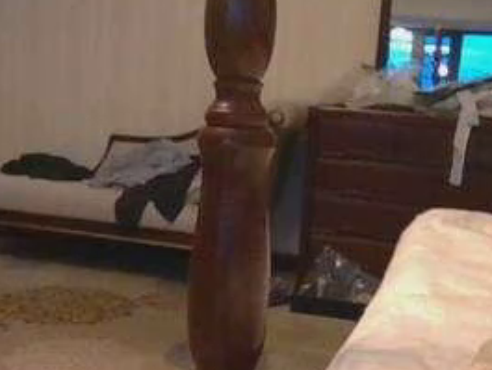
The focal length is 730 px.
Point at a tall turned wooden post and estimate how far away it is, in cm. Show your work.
Position in the image: (233, 261)
Opposite edges: (199, 142), (273, 145)
Apparent size = √((273 - 199)² + (145 - 142)²) = 74 px
Real size ≈ 8.5 cm
Distance = focal length × real size / apparent size = 730 × 8.5 / 74 = 83.9 cm
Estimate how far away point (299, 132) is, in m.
3.525
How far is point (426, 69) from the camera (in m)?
3.660
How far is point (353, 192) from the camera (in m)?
3.389
